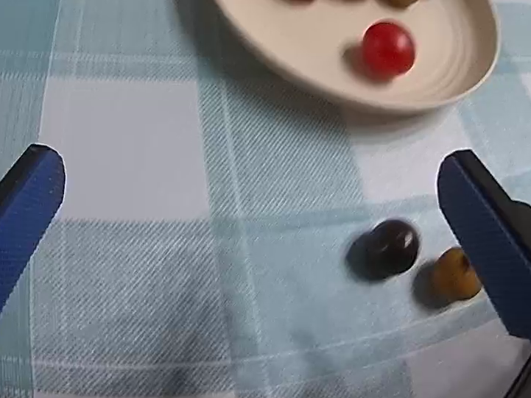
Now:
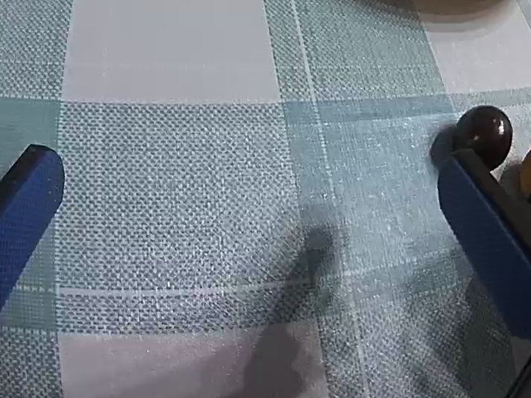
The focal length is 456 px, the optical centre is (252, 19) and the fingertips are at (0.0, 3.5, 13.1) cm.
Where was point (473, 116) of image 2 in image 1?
[383, 229]
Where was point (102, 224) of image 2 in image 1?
[65, 313]
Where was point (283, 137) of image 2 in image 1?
[211, 248]
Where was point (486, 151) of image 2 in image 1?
[395, 258]
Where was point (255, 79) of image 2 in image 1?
[189, 200]
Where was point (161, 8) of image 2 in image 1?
[113, 136]
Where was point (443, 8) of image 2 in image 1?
[373, 120]
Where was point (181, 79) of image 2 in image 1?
[128, 199]
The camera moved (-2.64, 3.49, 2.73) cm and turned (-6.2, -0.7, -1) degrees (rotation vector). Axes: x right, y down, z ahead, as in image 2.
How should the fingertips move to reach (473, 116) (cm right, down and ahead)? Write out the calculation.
Same point in image 1: (383, 229)
Lens distortion: too large to triangulate
Depth by eye ~ 15.1 cm
Right of the camera ~ 8.2 cm
Down from the camera ~ 3.6 cm
From the fingertips = (right, down, depth) - fingertips = (8.2, 3.6, 15.1) - (0.0, 3.5, 13.1) = (8.2, 0.1, 2.0) cm
Between the fingers? no
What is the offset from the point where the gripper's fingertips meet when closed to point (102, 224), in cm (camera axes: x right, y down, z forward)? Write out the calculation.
Same point in image 1: (65, 313)
Lens distortion: too large to triangulate
Depth by eye ~ 12.1 cm
Right of the camera ~ -4.5 cm
Down from the camera ~ 6.1 cm
From the fingertips = (right, down, depth) - fingertips = (-4.5, 6.1, 12.1) - (0.0, 3.5, 13.1) = (-4.5, 2.6, -1.0) cm
Between the fingers? no
